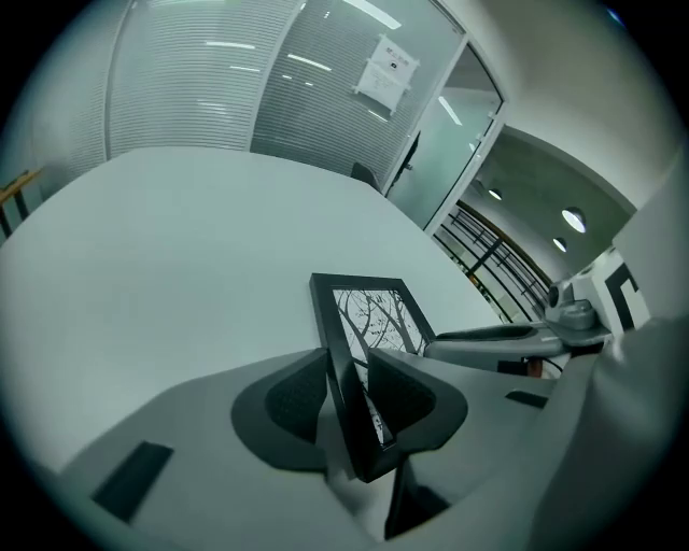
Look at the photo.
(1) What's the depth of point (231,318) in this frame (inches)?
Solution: 4.2 inches
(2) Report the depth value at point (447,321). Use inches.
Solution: 8.0 inches
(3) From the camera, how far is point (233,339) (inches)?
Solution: 3.8 inches
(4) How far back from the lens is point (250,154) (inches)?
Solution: 17.4 inches
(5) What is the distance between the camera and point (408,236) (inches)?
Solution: 15.0 inches
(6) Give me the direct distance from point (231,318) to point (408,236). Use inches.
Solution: 15.2 inches
